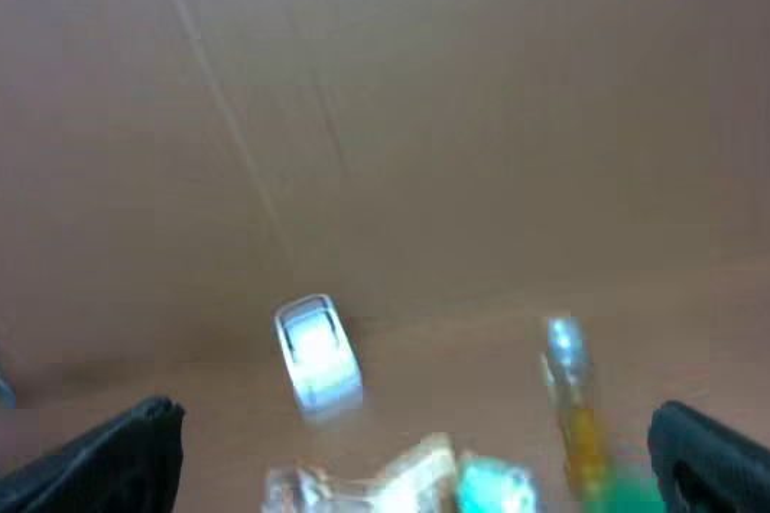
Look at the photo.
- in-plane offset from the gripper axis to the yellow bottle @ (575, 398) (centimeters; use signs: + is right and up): 12.3, -20.5
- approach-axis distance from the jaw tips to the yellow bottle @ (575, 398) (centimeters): 23.6
